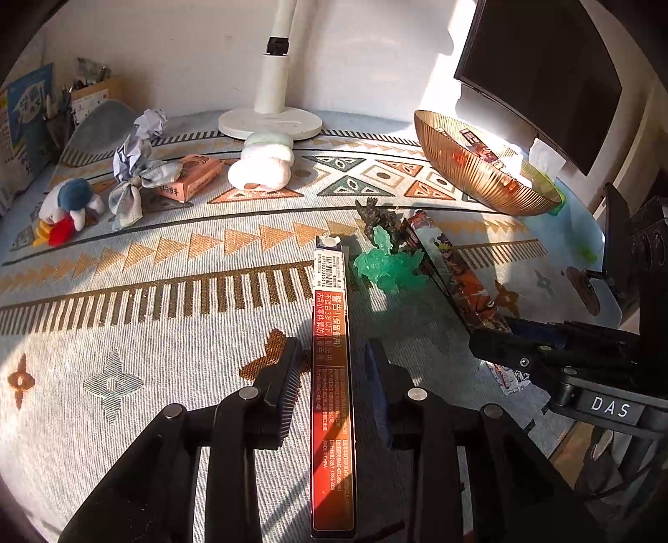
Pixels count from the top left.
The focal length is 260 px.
The small orange box located at (190, 178) from the long red box located at (332, 376), distance?
a: 32.2 centimeters b: 53.7 centimeters c: 19.3 centimeters
-> c: 19.3 centimeters
Need the closer of the long red box located at (332, 376) and the cloth bow located at (134, 188) to the camera.
a: the long red box b: the cloth bow
-> a: the long red box
Does the small orange box located at (190, 178) appear closer to the camera than the patterned cloth located at (125, 334) in this picture?
a: Yes b: No
-> b: No
For the log: distance between the patterned cloth located at (125, 334) and the cloth bow located at (134, 188)?
a: 26.9 centimeters b: 6.1 centimeters c: 12.8 centimeters
-> c: 12.8 centimeters
Depth reading at the point at (215, 249)?
a: 16.5 centimeters b: 11.3 centimeters
-> a: 16.5 centimeters
For this image, is the camera closer to the point at (484, 153) or not, when compared with the point at (323, 438)?
a: Yes b: No
-> b: No
What is the depth value of the point at (120, 370)?
a: 21.5 centimeters b: 9.8 centimeters c: 46.8 centimeters
-> b: 9.8 centimeters
Which object has the greater depth, the point at (409, 124) or the point at (476, 185)?
a: the point at (476, 185) b: the point at (409, 124)
-> b: the point at (409, 124)
